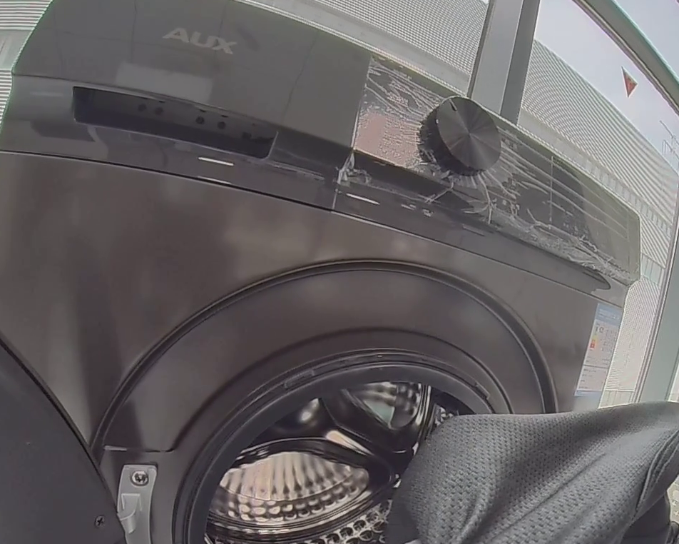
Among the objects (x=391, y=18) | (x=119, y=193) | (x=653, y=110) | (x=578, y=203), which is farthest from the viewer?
(x=653, y=110)

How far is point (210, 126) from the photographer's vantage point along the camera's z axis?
21.8 centimetres

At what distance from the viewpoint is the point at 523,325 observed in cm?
30.8

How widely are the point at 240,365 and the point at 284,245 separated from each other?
3.27 inches

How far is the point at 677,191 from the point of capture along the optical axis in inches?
58.51

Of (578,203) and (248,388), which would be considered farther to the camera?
(578,203)

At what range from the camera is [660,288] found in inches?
58.40

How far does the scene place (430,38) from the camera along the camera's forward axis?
102.0 centimetres

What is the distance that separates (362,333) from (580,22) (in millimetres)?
1660

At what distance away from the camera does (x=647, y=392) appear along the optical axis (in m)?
1.44

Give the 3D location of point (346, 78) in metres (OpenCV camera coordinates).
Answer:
(0.001, -0.129, 0.243)

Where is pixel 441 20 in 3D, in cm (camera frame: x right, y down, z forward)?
(26.8, -78.5, 102.8)

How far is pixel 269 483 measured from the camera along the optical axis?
1.756ft

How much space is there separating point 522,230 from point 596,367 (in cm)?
21.2

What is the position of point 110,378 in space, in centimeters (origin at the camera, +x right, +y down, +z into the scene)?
(-14.3, 5.8, 21.2)

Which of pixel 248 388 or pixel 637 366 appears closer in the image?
pixel 248 388

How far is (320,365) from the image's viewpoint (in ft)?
0.84

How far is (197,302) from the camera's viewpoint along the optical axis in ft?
0.74

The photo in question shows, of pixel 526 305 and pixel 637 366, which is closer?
pixel 526 305

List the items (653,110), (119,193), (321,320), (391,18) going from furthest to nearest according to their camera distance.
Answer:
1. (653,110)
2. (391,18)
3. (321,320)
4. (119,193)

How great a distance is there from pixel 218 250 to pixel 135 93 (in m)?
0.10

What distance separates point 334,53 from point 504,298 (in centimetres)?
22.9

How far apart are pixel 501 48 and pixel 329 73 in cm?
101.3
